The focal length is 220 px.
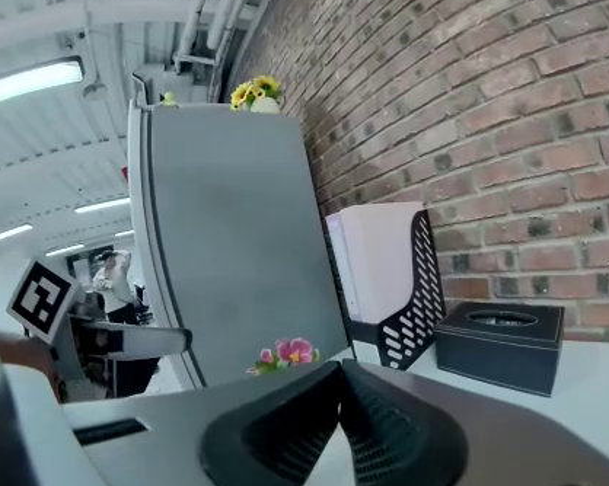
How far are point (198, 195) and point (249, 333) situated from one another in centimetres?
40.6

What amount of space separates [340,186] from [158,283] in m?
0.618

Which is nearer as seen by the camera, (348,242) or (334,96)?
(348,242)

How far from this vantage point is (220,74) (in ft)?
5.175

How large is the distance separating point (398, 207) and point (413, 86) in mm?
328

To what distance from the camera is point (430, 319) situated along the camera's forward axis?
427 mm

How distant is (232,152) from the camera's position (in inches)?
25.29

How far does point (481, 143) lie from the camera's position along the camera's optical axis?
1.097ft

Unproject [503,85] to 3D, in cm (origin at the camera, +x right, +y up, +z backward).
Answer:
(36.3, 31.6, -26.3)

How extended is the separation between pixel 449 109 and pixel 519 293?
42.5 centimetres

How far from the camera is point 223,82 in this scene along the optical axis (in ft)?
5.846

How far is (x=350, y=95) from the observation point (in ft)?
2.042

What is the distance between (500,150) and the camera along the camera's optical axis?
0.305 metres

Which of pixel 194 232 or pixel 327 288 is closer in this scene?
pixel 194 232

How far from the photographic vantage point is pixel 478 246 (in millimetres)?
379

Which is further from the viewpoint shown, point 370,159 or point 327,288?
point 327,288

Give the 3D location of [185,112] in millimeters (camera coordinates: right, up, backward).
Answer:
(-362, 383, -581)

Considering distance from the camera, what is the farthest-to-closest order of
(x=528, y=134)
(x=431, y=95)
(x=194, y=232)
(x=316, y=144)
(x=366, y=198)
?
(x=316, y=144)
(x=366, y=198)
(x=194, y=232)
(x=431, y=95)
(x=528, y=134)

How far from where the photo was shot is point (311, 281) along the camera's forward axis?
71.6cm

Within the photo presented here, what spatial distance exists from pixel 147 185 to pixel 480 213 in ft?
2.593

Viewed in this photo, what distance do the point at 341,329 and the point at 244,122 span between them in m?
0.778

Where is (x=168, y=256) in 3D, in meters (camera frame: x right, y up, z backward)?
(-0.348, -0.032, -0.531)

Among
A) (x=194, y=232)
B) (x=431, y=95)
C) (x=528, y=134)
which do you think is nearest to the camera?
(x=528, y=134)
